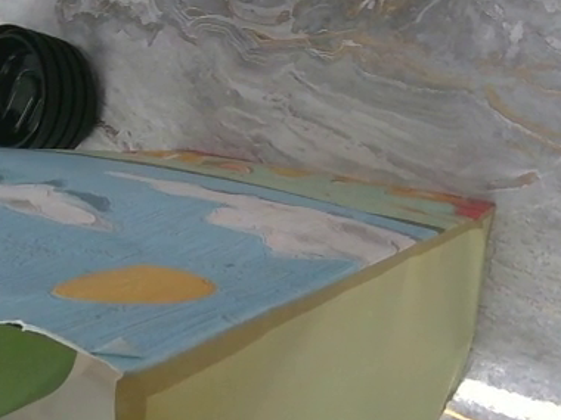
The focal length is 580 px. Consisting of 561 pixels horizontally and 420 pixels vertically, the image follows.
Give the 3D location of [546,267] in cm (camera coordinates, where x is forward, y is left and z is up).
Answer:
(29.2, -13.2, -2.9)

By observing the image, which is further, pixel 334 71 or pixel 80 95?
pixel 80 95

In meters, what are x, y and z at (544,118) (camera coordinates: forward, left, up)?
(0.289, -0.126, 0.043)

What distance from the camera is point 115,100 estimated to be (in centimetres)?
42.0

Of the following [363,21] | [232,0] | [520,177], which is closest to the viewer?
[520,177]

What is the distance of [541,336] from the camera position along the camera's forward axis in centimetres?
29.5

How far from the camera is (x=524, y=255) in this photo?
0.30 metres

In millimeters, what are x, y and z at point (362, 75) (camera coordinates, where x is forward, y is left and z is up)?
(330, -45, 74)

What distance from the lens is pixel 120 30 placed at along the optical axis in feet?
1.35

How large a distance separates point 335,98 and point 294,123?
0.096 ft

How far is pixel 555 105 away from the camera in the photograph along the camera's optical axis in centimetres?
28.6

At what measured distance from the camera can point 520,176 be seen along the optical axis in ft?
0.97

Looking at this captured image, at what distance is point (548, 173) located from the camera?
0.29 metres

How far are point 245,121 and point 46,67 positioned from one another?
5.52 inches

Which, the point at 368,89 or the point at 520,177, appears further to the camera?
the point at 368,89

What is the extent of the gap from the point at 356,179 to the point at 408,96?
0.171ft

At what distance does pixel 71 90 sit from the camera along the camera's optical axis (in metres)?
0.40

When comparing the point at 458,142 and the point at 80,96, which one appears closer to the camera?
the point at 458,142

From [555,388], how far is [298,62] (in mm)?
226

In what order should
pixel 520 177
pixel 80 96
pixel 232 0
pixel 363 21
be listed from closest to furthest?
pixel 520 177, pixel 363 21, pixel 232 0, pixel 80 96

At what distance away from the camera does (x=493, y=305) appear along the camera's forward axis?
30.5 cm

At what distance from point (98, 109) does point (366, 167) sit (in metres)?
0.21

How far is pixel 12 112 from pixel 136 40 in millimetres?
107
